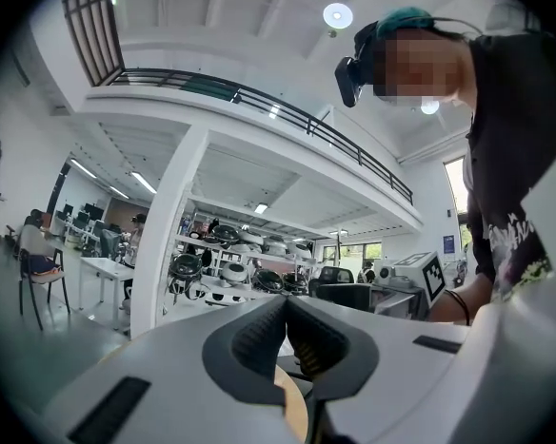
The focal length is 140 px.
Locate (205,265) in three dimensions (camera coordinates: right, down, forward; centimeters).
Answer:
(-93.9, 56.1, 170.4)

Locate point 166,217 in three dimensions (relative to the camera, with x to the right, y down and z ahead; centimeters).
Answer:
(-99.7, -4.5, 110.7)

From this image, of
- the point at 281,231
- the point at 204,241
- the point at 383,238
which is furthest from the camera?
the point at 383,238

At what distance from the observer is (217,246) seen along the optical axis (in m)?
1.31

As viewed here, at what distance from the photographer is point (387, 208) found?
2366 mm

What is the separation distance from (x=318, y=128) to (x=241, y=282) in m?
2.72

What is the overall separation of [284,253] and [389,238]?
425.0 centimetres

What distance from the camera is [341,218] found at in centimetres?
375.8

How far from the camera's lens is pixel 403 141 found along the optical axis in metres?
3.62

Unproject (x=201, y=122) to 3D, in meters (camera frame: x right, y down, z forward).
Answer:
(-0.882, -1.142, 1.351)

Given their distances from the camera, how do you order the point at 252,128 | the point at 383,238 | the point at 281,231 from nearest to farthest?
1. the point at 252,128
2. the point at 281,231
3. the point at 383,238

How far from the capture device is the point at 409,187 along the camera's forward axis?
3.65m

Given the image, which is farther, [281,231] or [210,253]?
[281,231]

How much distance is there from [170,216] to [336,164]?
218.3 cm

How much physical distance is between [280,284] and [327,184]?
1584 millimetres

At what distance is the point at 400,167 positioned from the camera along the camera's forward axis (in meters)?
3.77

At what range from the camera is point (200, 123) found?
134.8 centimetres

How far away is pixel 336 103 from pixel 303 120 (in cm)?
188.9

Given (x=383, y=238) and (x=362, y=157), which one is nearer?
(x=362, y=157)

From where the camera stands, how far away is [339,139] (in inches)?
99.12

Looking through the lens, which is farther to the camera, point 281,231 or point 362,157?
point 362,157

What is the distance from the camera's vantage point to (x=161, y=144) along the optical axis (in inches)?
76.67

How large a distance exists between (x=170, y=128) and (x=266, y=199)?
245.3cm
